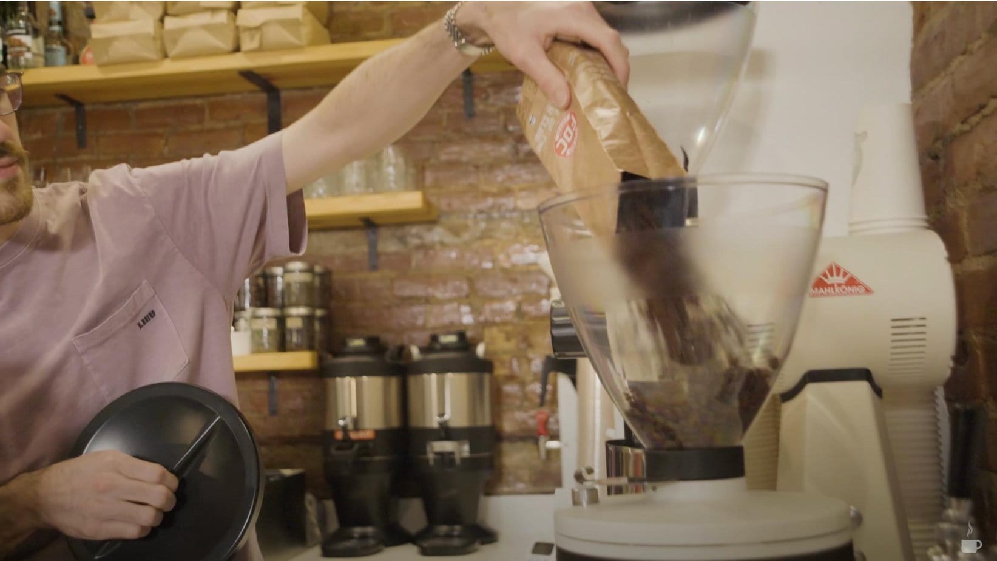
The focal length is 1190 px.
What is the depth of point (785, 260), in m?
1.514
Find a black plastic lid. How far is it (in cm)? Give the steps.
Pixel: (449, 356)
Endpoints: (409, 362), (491, 360)
Size in the image = sqrt((491 - 409)^2 + (362 - 360)^2) = 82 px
Actual size: about 20.1 cm
Distance from the camera = focal length * actual size / size in the image = 1190 * 20.1 / 82 = 291.7 cm
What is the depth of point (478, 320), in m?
3.177
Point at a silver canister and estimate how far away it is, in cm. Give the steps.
Pixel: (449, 399)
Endpoints: (409, 401), (491, 399)
Size in the image = sqrt((491 - 409)^2 + (401 - 399)^2) = 82 px
Actual size: about 19.9 cm
Distance from the camera = focal length * actual size / size in the image = 1190 * 19.9 / 82 = 288.8 cm
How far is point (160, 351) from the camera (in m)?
1.951
